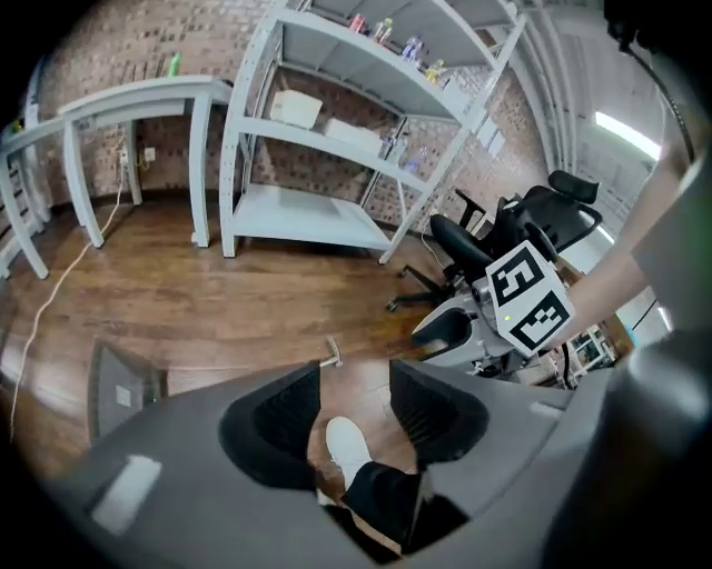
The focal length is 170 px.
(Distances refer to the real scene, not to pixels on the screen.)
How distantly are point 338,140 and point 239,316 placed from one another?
0.82 meters

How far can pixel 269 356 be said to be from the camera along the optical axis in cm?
50.1

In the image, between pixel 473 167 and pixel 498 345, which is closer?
pixel 498 345

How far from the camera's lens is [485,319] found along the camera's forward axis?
162 mm

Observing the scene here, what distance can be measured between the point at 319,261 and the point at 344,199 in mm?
740

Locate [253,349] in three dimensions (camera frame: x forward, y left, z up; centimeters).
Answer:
(49.0, 34.7, -23.1)

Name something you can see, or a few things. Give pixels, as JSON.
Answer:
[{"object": "white shoes", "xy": [347, 445]}]

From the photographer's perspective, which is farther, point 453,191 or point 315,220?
point 453,191

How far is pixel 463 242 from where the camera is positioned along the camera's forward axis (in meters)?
0.60

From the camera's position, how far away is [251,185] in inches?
37.82

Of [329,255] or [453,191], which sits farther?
[453,191]

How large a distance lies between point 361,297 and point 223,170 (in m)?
0.82

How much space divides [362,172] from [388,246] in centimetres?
70.3

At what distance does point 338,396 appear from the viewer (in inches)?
19.87

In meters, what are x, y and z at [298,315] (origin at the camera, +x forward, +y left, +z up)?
(0.659, 0.236, -0.140)

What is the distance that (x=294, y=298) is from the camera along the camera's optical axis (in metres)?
0.70

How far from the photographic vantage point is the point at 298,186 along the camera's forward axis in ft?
3.76

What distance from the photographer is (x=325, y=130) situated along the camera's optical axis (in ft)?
1.93
